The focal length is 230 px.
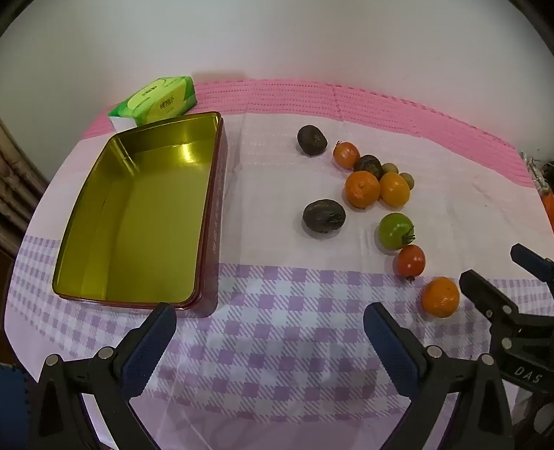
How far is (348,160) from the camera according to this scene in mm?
250

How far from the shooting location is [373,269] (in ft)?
0.662

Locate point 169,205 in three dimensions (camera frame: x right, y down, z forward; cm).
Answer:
(-12.4, -2.4, 24.0)

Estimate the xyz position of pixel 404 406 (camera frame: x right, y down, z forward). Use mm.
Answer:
(120, 163, 131)

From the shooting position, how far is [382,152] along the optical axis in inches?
11.37

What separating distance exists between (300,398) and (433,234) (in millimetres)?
227

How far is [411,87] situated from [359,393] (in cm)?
54.6

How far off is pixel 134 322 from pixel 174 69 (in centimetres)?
49.4

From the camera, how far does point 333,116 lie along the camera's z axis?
1.086 ft

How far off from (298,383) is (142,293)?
167 mm

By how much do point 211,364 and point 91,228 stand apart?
0.721ft

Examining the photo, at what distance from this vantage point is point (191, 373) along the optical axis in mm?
151

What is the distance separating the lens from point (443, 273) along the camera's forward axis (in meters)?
0.197

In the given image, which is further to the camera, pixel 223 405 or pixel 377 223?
pixel 377 223

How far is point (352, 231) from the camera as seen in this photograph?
22.3 cm

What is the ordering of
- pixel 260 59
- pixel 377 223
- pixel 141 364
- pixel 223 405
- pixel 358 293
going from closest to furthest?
pixel 141 364, pixel 223 405, pixel 358 293, pixel 377 223, pixel 260 59

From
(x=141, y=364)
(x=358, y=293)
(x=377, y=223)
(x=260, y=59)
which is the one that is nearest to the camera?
(x=141, y=364)

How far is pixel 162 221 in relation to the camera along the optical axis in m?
0.229

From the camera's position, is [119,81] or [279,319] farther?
[119,81]

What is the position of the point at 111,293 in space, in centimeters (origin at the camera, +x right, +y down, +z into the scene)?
(-17.6, 7.0, 18.4)

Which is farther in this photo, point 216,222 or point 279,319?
point 216,222

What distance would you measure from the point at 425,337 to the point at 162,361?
9.86 inches

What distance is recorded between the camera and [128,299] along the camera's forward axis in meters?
0.183
